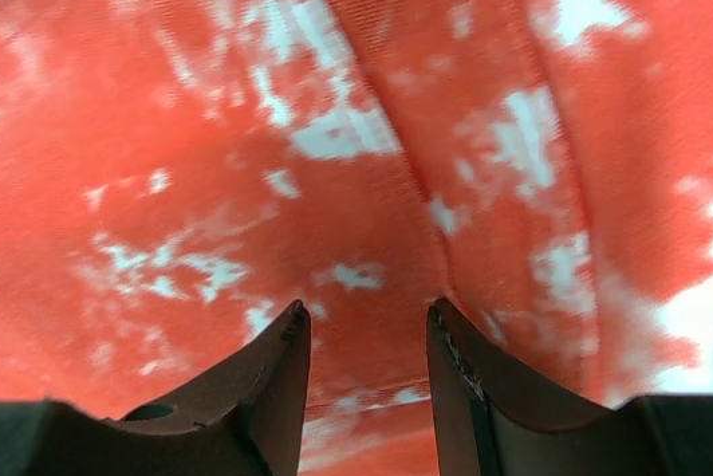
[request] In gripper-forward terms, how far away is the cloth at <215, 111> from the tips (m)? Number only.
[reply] 0.022
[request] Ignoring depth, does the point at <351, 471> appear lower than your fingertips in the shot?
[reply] yes
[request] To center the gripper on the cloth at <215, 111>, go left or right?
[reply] left
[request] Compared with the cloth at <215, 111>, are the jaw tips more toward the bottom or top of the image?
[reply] bottom
